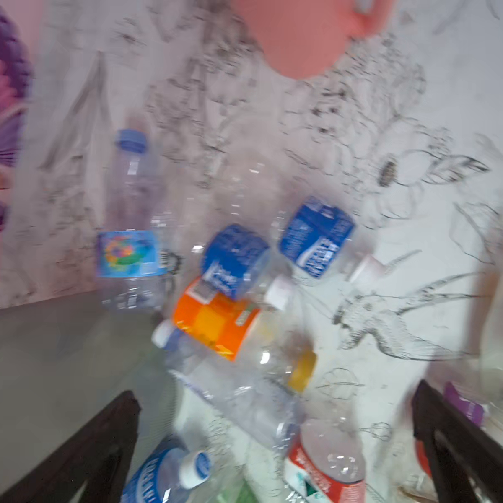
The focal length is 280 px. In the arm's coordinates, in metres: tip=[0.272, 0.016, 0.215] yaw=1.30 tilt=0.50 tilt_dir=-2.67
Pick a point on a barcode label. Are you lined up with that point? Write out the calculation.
Barcode label: at (201, 290)
Where the gripper would land: (350, 279)
Gap right in the picture ~ -0.142 m
Gap up in the picture ~ -0.011 m
Picture right, in the arm's axes = (cos(yaw), sin(yaw)) = (cos(1.30), sin(1.30)) = (0.267, 0.964)
Picture up, in the arm's axes = (-sin(yaw), cos(yaw)) = (-0.964, 0.267)
Move = gap right * picture right + gap up * picture up = -0.142 * (0.267, 0.964) + (-0.011) * (-0.964, 0.267) = (-0.027, -0.140) m
New position = tip + move = (0.272, 0.016) + (-0.027, -0.140) = (0.245, -0.124) m
Length of the move = sqrt((-0.027)**2 + (-0.140)**2) = 0.143 m
Lined up (within 0.02 m)? 0.143 >= 0.02, so no
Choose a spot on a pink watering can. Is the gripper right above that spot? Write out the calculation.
Pink watering can: at (302, 32)
Where the gripper would land: (350, 279)
Gap right in the picture ~ -0.035 m
Gap up in the picture ~ 0.195 m
Picture right, in the arm's axes = (cos(yaw), sin(yaw)) = (cos(1.30), sin(1.30)) = (0.267, 0.964)
Picture up, in the arm's axes = (-sin(yaw), cos(yaw)) = (-0.964, 0.267)
Move = gap right * picture right + gap up * picture up = -0.035 * (0.267, 0.964) + 0.195 * (-0.964, 0.267) = (-0.197, 0.018) m
New position = tip + move = (0.272, 0.016) + (-0.197, 0.018) = (0.075, 0.034) m
Length of the move = sqrt((-0.197)**2 + 0.018**2) = 0.198 m
Lined up (within 0.02 m)? 0.198 >= 0.02, so no
